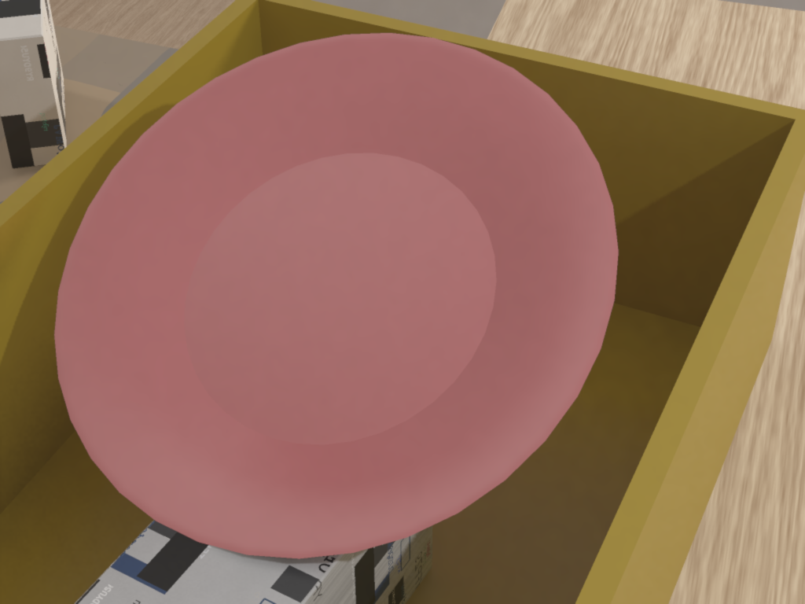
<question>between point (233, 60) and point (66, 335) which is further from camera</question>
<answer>point (233, 60)</answer>
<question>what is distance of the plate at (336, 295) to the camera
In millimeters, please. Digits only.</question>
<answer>495</answer>
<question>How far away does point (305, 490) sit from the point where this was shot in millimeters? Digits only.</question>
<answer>456</answer>
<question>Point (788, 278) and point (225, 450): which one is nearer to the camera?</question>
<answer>point (225, 450)</answer>
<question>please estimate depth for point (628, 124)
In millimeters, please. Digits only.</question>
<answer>586</answer>
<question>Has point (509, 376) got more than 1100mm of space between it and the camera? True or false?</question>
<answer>false</answer>
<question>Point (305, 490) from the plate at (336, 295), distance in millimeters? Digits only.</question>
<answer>75</answer>
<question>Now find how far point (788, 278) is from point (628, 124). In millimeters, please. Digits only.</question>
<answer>135</answer>
